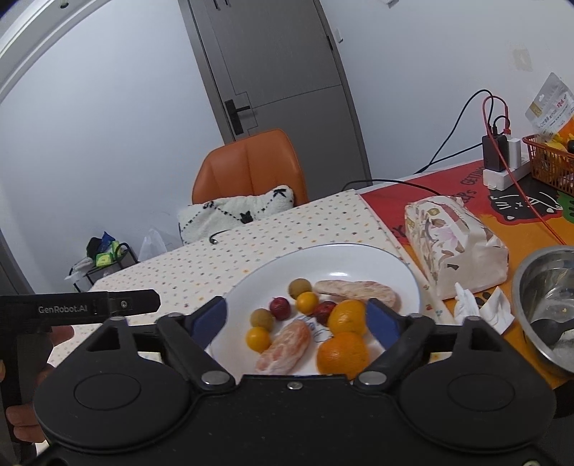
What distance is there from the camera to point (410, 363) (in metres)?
0.063

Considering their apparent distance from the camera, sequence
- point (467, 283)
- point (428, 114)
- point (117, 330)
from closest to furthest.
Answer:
point (117, 330) < point (467, 283) < point (428, 114)

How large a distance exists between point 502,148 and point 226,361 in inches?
21.29

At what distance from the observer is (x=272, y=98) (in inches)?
60.30

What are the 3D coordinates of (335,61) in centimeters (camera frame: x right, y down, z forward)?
(26.3, -114.2, 146.7)

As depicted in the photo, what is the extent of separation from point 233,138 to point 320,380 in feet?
5.672

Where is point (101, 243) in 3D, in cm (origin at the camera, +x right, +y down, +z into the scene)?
(-145.0, 4.7, 163.2)

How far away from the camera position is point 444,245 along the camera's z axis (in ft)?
0.751

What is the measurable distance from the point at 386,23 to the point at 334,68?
725 millimetres

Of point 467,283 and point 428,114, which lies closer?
point 467,283

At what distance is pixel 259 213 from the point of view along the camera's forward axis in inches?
34.84

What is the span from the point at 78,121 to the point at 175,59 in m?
0.879

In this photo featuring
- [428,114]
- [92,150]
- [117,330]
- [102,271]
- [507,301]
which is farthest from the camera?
[102,271]

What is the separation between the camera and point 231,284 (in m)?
0.385

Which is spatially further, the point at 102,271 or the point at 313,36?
the point at 102,271

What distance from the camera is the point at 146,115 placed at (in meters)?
1.456

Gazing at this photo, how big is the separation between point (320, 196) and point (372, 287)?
1.636 m

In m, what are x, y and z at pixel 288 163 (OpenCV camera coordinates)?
(-0.021, -0.241, 0.865)

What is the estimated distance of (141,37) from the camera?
120.0cm

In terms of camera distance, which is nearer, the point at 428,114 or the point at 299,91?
the point at 428,114

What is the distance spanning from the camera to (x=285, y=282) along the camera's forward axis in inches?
12.61

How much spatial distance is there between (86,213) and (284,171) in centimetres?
177.0

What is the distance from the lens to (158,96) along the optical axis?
4.647 feet
